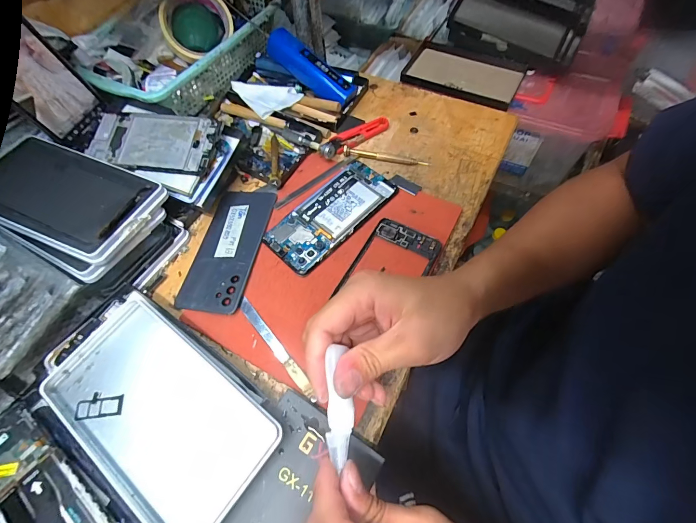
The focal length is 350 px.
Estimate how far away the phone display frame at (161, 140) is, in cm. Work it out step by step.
Edges: (93, 138), (214, 147)
Real size parallel to the image plane ≈ 13.8 cm
Apparent size = √((214 − 93)² + (147 − 138)²) = 121 px
Depth = focal length × real size / apparent size = 350 × 13.8 / 121 = 39.9 cm
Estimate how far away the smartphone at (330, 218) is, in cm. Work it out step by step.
Edges: (280, 258), (379, 174)
Real size parallel to the image plane ≈ 14.6 cm
Apparent size = √((379 − 280)² + (258 − 174)²) = 130 px
Depth = focal length × real size / apparent size = 350 × 14.6 / 130 = 39.3 cm
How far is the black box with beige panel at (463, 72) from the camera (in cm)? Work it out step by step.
Edges: (409, 61), (516, 93)
Real size parallel to the image plane ≈ 17.9 cm
Apparent size = √((516 − 409)² + (93 − 61)²) = 112 px
Depth = focal length × real size / apparent size = 350 × 17.9 / 112 = 55.9 cm
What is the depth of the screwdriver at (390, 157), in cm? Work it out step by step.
Edges: (342, 150), (428, 166)
Real size parallel to the image plane ≈ 11.1 cm
Apparent size = √((428 − 342)² + (166 − 150)²) = 87 px
Depth = focal length × real size / apparent size = 350 × 11.1 / 87 = 44.7 cm
